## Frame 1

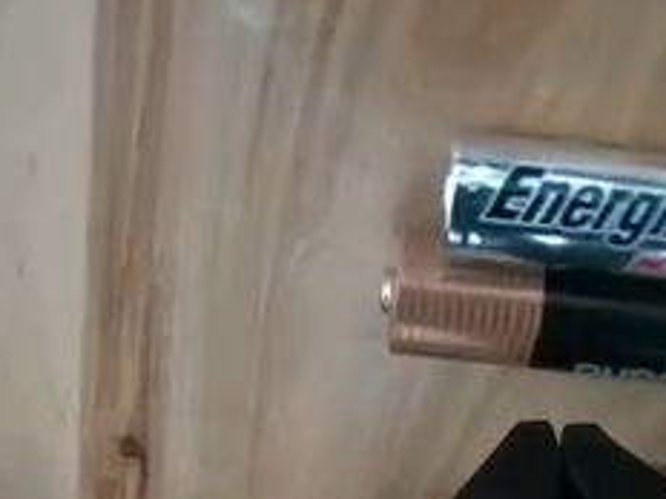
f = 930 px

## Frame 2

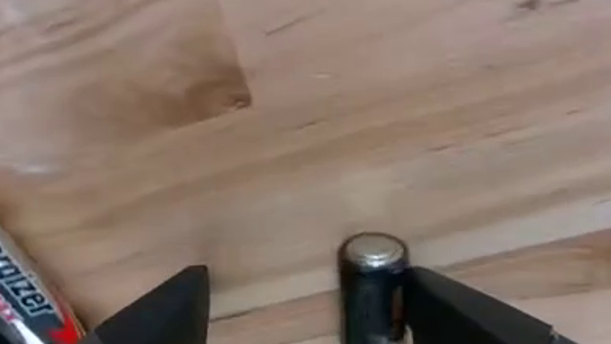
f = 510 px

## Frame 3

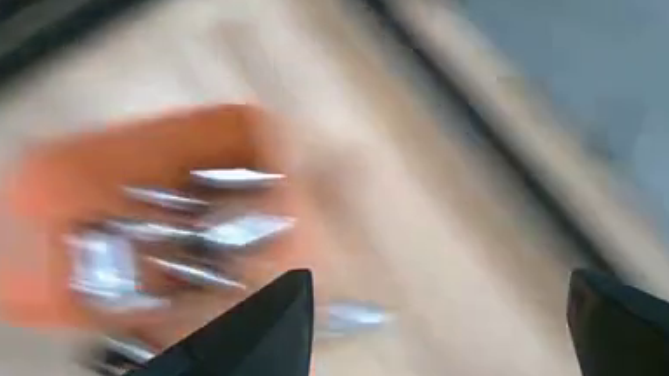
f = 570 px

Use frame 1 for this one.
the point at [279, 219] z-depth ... 123 millimeters.
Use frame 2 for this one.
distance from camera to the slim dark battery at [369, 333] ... 114 millimeters.
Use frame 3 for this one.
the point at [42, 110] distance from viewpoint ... 421 millimeters.
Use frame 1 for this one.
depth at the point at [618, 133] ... 108 millimeters.
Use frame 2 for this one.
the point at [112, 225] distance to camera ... 115 millimeters.
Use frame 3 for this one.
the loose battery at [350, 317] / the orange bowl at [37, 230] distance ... 178 millimeters.
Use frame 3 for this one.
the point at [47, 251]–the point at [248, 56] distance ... 172 millimeters.
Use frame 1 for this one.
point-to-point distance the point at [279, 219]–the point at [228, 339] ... 24 millimeters.
